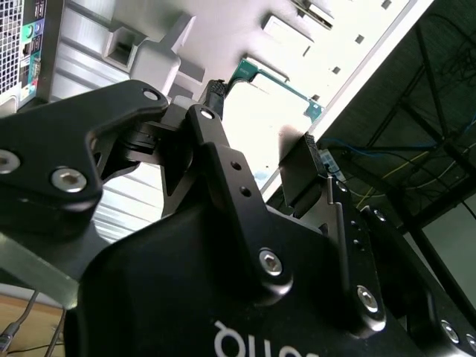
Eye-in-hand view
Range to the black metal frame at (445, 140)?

966 millimeters

